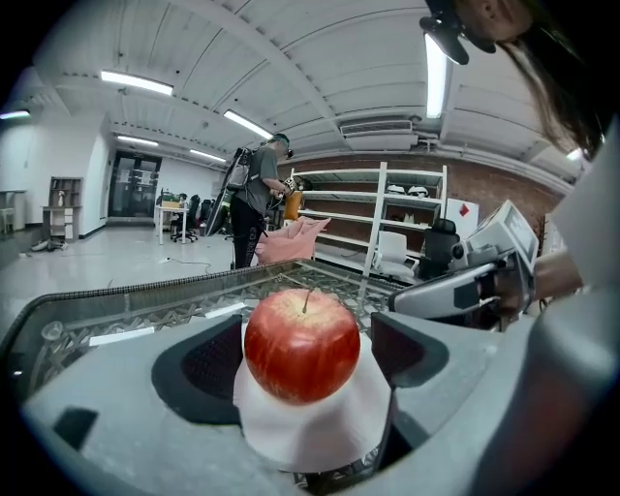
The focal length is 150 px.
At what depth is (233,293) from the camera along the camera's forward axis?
0.775 feet

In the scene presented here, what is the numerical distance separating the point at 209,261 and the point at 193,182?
4799 millimetres

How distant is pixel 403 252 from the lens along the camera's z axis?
82.58 inches

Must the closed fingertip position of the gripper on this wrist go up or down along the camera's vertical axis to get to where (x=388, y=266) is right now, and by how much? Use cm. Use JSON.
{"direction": "down", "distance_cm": 25.8}

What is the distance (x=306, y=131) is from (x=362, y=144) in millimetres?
1396

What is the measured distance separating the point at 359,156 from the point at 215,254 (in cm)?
385.5

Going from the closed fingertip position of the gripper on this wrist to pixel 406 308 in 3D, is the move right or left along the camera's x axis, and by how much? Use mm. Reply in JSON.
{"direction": "right", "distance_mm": 70}

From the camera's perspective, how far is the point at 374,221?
2.38 m

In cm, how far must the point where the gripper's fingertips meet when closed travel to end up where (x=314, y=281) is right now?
23.4

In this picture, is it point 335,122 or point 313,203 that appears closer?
point 335,122

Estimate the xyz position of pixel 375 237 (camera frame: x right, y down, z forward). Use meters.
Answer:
(1.118, -0.128, 2.385)

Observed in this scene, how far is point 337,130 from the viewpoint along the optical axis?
2516 mm

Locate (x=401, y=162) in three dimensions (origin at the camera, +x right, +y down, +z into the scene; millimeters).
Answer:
(1969, -1796, 2606)

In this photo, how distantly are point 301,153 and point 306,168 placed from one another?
2.144 feet

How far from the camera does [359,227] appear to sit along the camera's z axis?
3176 millimetres

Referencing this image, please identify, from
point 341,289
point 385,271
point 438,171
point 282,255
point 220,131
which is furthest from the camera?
point 220,131

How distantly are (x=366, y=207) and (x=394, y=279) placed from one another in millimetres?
1666

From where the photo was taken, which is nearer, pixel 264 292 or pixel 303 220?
pixel 264 292

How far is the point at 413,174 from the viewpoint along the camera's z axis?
6.747ft

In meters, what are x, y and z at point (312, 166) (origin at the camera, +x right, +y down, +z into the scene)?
(0.061, -2.249, 3.848)

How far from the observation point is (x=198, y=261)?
2.04m

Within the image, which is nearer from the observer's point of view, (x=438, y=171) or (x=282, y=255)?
(x=282, y=255)

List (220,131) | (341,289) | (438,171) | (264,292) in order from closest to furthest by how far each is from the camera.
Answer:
(264,292), (341,289), (438,171), (220,131)

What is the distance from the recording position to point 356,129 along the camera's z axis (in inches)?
92.93

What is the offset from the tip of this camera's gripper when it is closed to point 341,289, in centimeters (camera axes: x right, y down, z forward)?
(6.2, 4.5, 20.6)

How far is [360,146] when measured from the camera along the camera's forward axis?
2797 millimetres

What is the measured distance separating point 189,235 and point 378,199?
448.1cm
